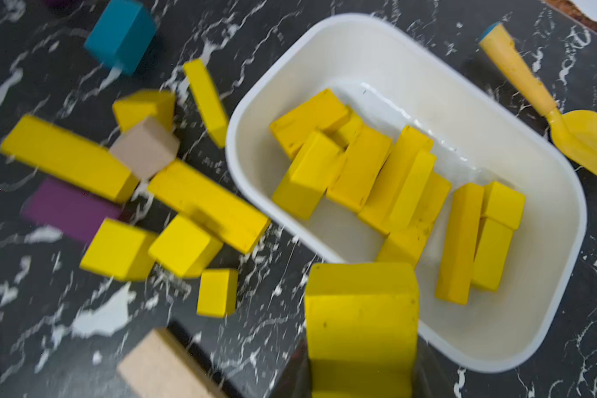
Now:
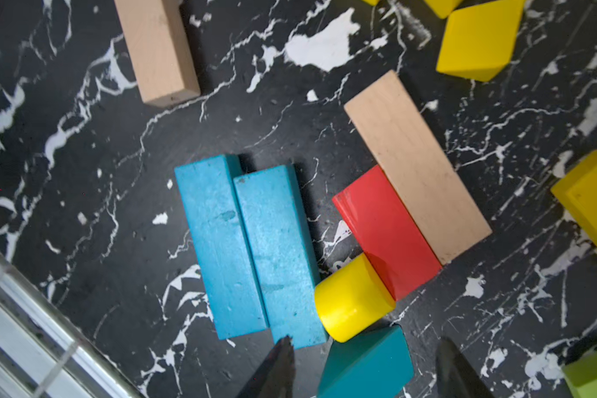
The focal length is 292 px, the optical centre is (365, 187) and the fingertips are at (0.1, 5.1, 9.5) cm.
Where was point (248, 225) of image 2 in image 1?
out of view
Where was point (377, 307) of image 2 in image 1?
out of view
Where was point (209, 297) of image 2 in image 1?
out of view
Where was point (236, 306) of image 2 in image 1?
out of view
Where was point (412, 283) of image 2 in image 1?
out of view
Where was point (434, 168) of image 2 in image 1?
[192, 395]
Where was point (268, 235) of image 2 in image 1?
out of view
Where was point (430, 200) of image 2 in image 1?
out of view
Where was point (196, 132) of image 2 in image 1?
out of view
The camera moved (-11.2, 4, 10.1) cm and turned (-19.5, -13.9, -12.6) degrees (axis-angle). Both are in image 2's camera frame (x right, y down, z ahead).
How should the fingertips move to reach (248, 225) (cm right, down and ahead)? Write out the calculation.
In image 1: out of view, so can't triangulate
Depth: about 14.9 cm
Right of the camera = (x - centre x) * depth / focal length = (248 - 365) * 14.9 / 292 = -6.0 cm
Down from the camera = (y - centre y) * depth / focal length = (225 - 187) * 14.9 / 292 = 1.9 cm
From the fingertips = (right, down, depth) - fingertips = (-6.0, 1.9, 14.9) - (0.1, 5.1, 9.5) = (-6.1, -3.2, 5.4) cm
Between the fingers? no
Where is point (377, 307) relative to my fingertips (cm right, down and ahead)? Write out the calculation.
In image 1: out of view, so can't triangulate
Depth: about 13.5 cm
Right of the camera: about 0.6 cm
Down from the camera: about 5.2 cm
From the fingertips = (right, down, depth) - fingertips = (0.6, 5.2, 13.5) - (0.1, 5.1, 9.5) = (0.5, 0.1, 4.0) cm
Between the fingers? no
